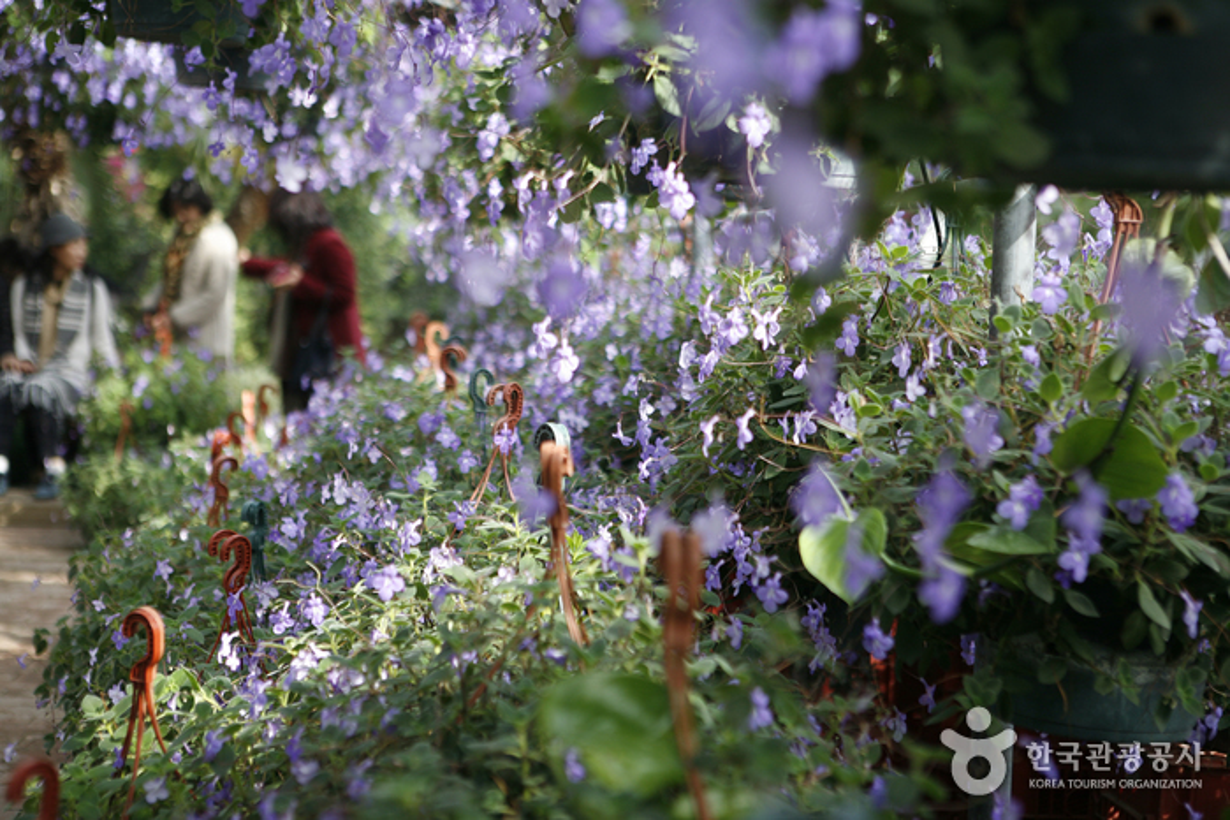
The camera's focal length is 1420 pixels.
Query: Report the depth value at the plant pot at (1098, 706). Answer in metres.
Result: That's 1.99 metres.
